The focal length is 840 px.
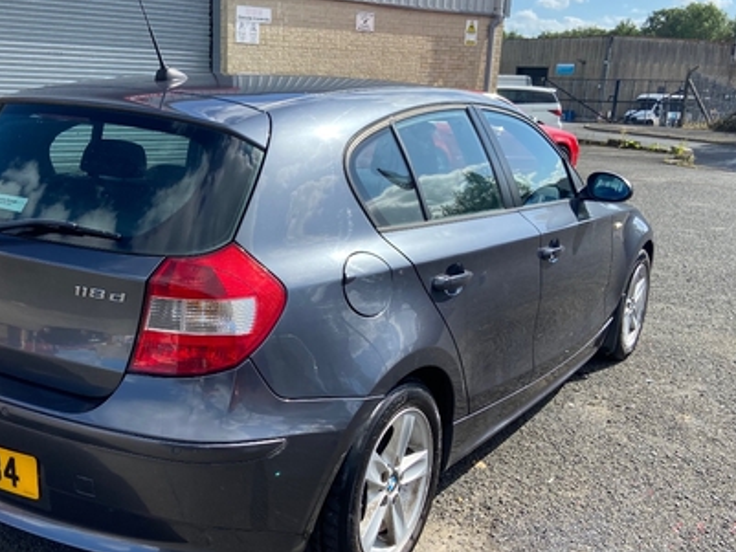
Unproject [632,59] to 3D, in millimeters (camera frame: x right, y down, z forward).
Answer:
(14638, -12033, 48449)

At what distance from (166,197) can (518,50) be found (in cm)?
5474

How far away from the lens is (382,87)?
340cm

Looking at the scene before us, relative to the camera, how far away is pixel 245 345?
2.30 meters

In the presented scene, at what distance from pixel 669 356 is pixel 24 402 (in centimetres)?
424

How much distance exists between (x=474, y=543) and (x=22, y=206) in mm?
2020

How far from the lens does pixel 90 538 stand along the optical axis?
2351 millimetres

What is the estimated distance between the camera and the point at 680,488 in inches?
147

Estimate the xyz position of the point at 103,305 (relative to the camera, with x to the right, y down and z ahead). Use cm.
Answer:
(-73, 8, 229)

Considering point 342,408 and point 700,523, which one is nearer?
point 342,408

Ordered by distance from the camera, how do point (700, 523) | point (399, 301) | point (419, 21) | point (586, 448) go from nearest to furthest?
point (399, 301), point (700, 523), point (586, 448), point (419, 21)

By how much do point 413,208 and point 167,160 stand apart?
94 cm

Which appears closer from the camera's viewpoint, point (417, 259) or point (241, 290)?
point (241, 290)

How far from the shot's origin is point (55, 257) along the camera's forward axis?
2363mm

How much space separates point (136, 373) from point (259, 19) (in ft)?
42.0

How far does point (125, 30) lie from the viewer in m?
12.9

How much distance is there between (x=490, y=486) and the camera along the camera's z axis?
11.9 ft

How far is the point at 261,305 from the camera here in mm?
2327

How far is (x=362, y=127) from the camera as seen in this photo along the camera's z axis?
115 inches

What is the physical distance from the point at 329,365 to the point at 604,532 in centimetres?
153

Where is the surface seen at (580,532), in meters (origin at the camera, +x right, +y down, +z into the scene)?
(0.82, 1.00, 3.32)

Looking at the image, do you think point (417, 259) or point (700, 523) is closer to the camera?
point (417, 259)

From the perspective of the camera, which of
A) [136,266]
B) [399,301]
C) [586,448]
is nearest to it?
[136,266]
